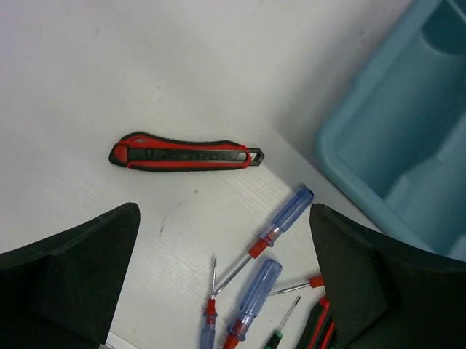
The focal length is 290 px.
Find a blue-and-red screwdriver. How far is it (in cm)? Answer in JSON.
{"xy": [296, 205], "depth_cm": 33.1}
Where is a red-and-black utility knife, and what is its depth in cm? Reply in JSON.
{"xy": [141, 150], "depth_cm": 28.5}
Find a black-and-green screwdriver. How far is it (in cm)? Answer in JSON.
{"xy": [275, 336], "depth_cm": 33.7}
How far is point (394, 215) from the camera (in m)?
0.276
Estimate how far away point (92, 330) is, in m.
0.102
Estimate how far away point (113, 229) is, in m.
0.120
